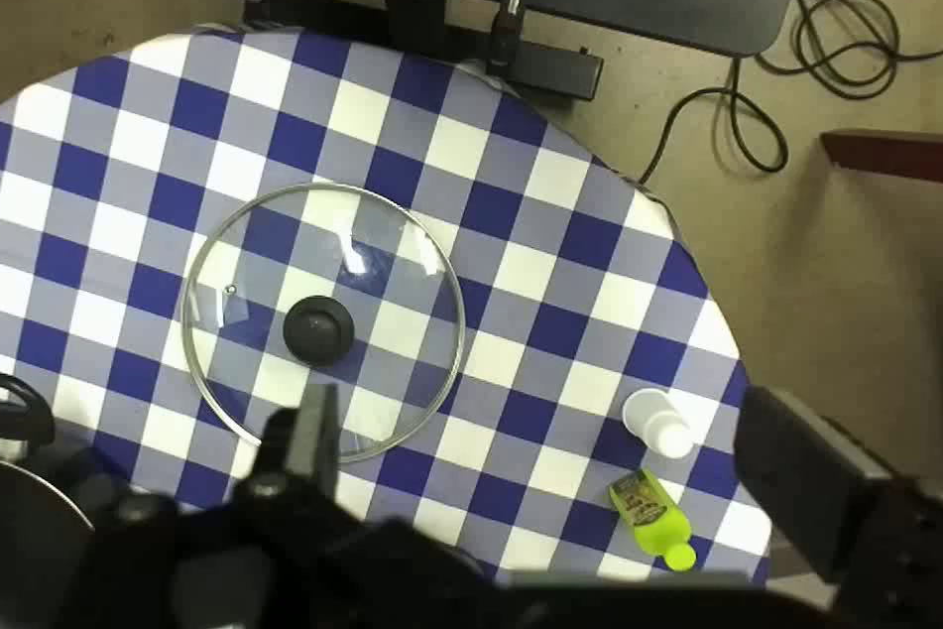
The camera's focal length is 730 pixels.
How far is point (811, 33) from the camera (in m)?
1.20
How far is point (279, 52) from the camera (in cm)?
60.9
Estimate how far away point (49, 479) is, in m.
0.59
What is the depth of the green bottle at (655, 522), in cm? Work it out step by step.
Physical size: about 4.0 cm
Edge pixels: (634, 537), (677, 508)
Size in pixels = sqrt((677 - 634)^2 + (537 - 508)^2) = 52 px
Depth = focal length * physical size / size in pixels = 730 * 4.0 / 52 = 56.2 cm
